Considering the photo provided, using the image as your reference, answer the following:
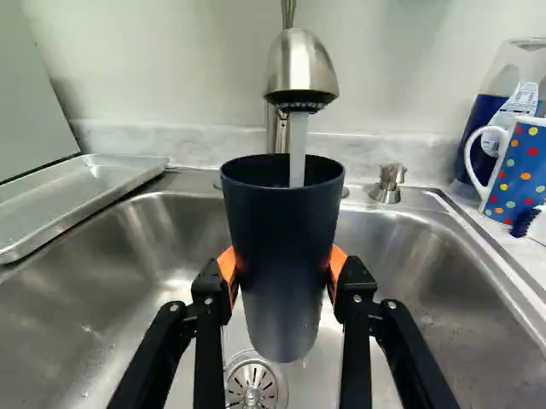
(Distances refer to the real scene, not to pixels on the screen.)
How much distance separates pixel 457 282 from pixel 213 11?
57.8 centimetres

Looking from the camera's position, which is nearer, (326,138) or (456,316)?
(456,316)

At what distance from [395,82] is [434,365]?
17.20 inches

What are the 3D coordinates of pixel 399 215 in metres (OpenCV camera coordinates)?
(0.194, 0.003, 0.331)

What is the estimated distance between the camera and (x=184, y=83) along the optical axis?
0.418 meters

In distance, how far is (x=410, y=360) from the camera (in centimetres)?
9.1

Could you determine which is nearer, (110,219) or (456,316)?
(456,316)

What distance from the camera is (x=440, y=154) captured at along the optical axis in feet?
1.292

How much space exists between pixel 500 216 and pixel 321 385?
37.6 cm

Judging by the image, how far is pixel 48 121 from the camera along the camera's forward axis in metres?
0.400

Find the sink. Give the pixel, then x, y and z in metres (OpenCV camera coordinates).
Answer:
(111,273), at (-0.271, 0.097, 0.323)

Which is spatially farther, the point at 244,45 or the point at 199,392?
the point at 244,45

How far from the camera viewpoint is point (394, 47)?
1.114 ft

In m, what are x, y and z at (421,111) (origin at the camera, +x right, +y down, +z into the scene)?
(0.269, -0.195, 0.383)

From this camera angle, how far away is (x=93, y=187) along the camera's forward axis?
15.40 inches

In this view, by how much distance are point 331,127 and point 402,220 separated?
0.230 m

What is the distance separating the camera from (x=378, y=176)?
430 mm

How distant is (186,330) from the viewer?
0.375 ft

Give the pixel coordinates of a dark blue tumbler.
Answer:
(283, 248)

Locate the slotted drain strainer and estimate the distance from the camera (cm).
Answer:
(252, 395), 30.4 cm

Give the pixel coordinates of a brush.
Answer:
(537, 228)
